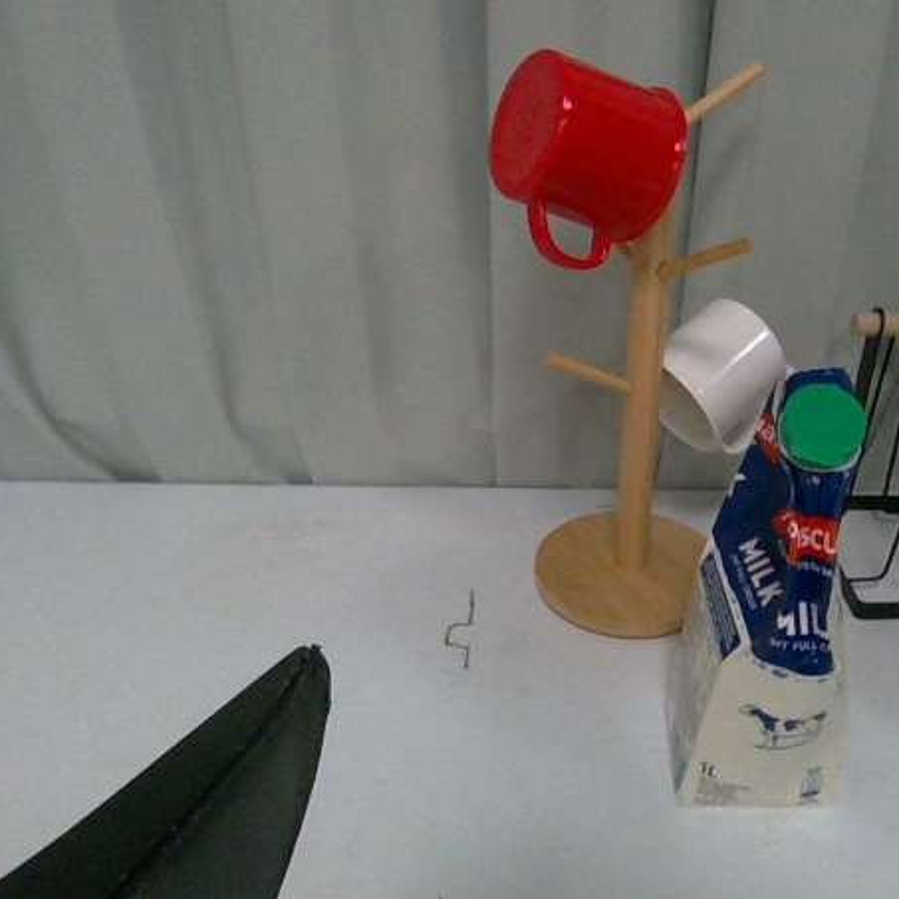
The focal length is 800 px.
From the camera's view, which side of the wooden mug tree should you push, right or left, to slide it away from the green cap at [822, 417]?
Answer: right
A curtain drawn sideways across the camera's view hides the green cap at [822, 417] sooner than the wooden mug tree. Was it drawn from the left or right?
Answer: right
Sweeping upward from the bottom border of the picture, would the cup be reached before the wooden mug tree?
Answer: no
